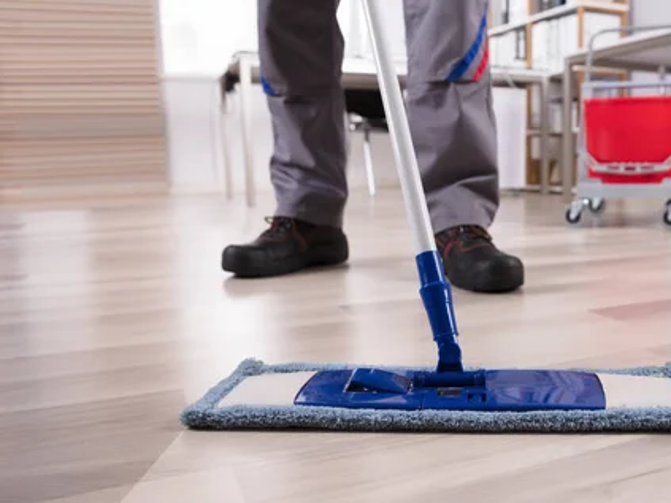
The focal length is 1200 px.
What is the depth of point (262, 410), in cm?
110.0
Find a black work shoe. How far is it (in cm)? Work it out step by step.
Position in the image: (286, 249)
Edge pixels: (222, 261), (346, 238)
Size in pixels = √((346 − 222)² + (261 − 238)²) = 126 px
Real size ≈ 20.3 cm
Depth = focal length × real size / size in pixels = 1200 × 20.3 / 126 = 193.3 cm
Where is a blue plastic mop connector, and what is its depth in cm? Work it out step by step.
Position in the image: (440, 311)
Edge pixels: (427, 253), (454, 372)
Size in pixels = √((454 − 427)² + (372 − 253)²) = 122 px
Real size ≈ 11.8 cm
Depth = focal length × real size / size in pixels = 1200 × 11.8 / 122 = 116.1 cm
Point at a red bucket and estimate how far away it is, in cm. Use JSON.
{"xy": [633, 134], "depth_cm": 318.8}
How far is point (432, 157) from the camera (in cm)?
176.8
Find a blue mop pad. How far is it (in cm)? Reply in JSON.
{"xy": [448, 422], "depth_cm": 109.2}
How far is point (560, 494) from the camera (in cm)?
99.9
